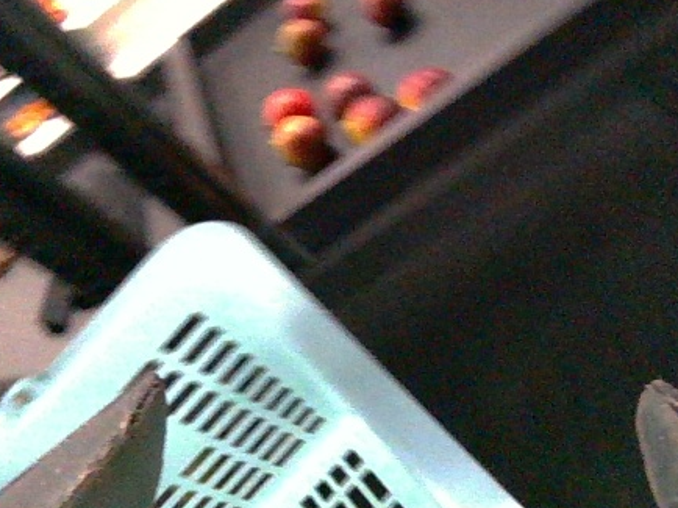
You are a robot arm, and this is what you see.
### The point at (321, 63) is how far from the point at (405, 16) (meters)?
0.167 meters

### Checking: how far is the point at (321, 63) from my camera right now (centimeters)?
110.5 centimeters

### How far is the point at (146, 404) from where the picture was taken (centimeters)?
8.9 centimeters

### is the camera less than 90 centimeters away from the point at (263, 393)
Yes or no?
yes

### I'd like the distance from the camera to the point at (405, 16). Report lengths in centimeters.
105.2 centimeters

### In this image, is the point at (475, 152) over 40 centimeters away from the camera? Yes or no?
yes

